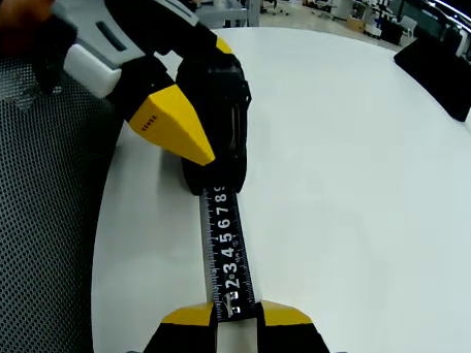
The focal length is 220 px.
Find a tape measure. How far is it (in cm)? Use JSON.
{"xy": [225, 254], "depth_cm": 13.2}
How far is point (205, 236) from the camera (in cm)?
14.1
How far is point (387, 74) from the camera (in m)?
0.293
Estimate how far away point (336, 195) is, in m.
0.161
